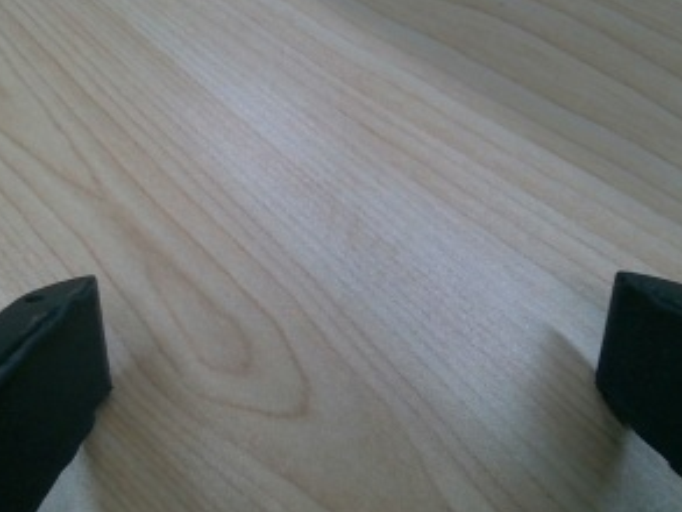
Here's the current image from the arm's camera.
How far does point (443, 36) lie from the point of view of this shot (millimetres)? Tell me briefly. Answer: Close to 142 mm.
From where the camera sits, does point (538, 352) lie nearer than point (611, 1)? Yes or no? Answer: yes
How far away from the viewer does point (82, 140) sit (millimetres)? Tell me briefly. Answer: Looks like 118 mm.
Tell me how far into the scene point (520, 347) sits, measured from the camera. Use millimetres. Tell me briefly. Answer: I'd estimate 102 mm.
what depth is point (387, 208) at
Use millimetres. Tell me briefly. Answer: Its depth is about 115 mm.
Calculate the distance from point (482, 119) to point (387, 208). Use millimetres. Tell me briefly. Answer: About 37 mm, straight-line.
